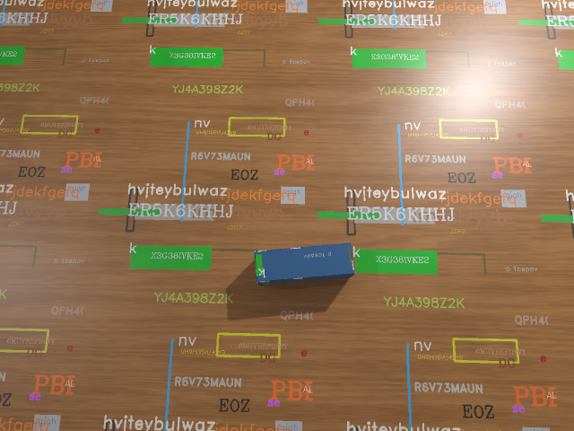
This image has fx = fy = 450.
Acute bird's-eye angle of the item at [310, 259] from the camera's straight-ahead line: 90 degrees
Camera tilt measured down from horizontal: 77 degrees
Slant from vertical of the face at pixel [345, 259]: 90 degrees
